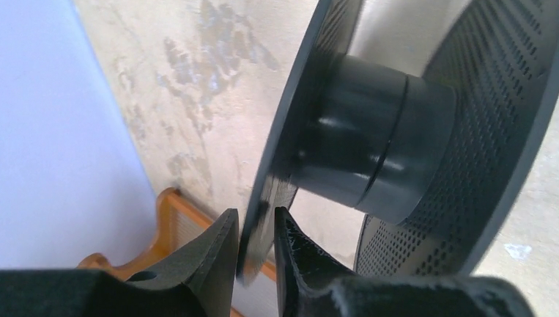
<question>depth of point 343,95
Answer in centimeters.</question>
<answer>roughly 14.7 centimeters</answer>
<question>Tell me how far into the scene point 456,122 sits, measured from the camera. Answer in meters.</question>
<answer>roughly 0.142 meters</answer>
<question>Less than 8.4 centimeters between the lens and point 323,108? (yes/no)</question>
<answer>no</answer>
